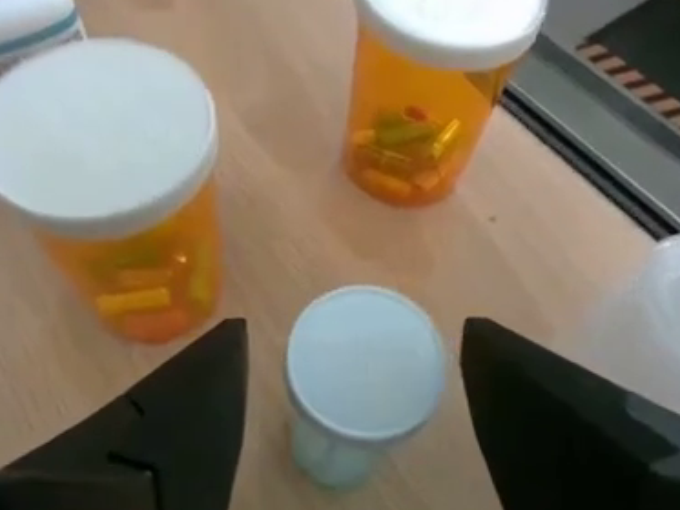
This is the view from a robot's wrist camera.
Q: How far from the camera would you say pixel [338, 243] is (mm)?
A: 181
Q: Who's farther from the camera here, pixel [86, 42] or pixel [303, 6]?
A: pixel [303, 6]
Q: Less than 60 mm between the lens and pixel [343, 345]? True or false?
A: false
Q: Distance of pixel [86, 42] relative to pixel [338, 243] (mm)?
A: 90
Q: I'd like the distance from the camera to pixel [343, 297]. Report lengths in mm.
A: 91
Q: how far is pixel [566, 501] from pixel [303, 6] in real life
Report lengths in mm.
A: 210
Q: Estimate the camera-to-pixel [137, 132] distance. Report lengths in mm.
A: 109
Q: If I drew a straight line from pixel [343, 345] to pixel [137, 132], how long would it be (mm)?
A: 56
